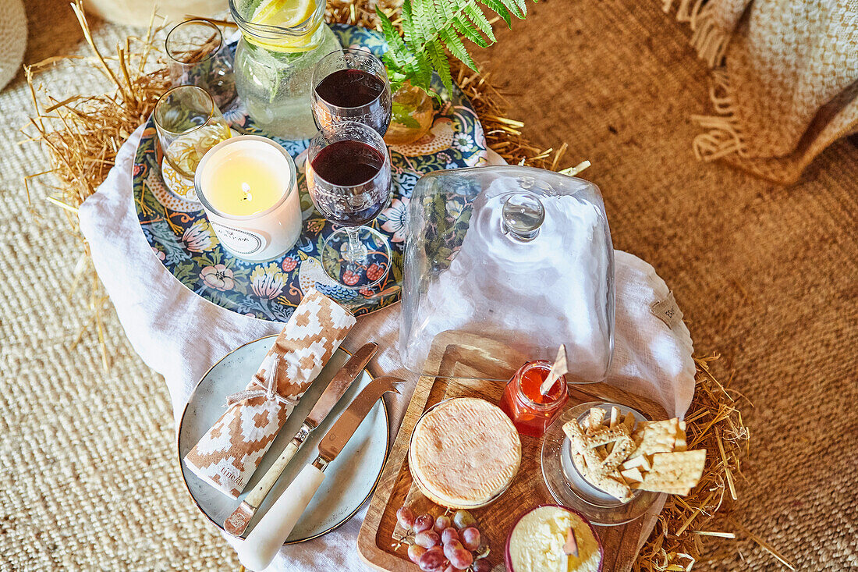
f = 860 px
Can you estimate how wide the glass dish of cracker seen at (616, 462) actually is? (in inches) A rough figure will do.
4 in
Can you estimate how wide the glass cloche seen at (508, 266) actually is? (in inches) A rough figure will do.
8 in
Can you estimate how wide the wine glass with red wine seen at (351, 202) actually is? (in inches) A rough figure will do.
3 in
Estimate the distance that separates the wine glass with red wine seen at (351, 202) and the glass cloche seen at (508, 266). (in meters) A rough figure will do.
0.16 m
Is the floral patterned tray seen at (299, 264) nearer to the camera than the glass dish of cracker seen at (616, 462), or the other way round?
The glass dish of cracker
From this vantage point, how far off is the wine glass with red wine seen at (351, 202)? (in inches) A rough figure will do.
32 in
